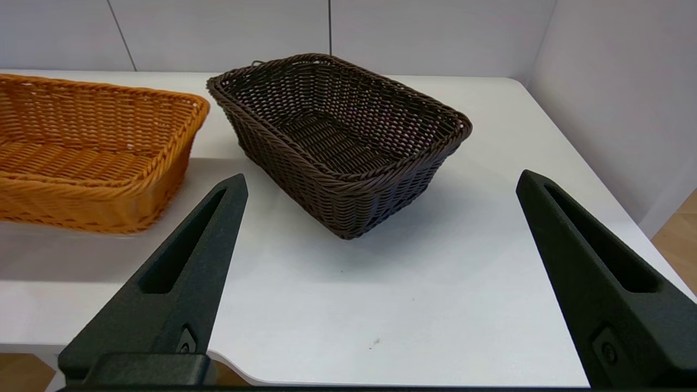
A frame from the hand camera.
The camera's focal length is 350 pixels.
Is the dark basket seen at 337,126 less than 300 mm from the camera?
No
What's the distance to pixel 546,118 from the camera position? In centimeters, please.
63.4 cm
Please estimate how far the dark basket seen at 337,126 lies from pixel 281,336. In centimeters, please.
36.0 cm
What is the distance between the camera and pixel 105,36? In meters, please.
0.716 m
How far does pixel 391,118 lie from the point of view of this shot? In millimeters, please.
488 mm
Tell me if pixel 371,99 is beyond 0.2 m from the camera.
Yes
